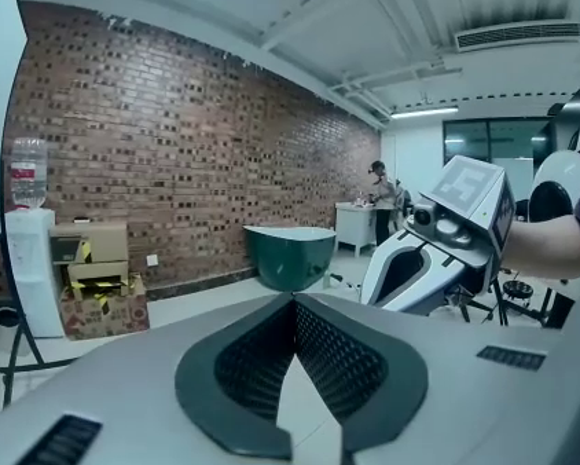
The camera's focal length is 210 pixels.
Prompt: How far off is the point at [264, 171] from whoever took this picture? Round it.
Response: 2.3 meters

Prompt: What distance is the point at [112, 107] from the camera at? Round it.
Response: 1.1 meters

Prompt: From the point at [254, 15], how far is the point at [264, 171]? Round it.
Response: 1.8 meters

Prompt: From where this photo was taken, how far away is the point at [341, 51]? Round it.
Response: 2.0 meters

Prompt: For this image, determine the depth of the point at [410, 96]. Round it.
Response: 3.1 meters

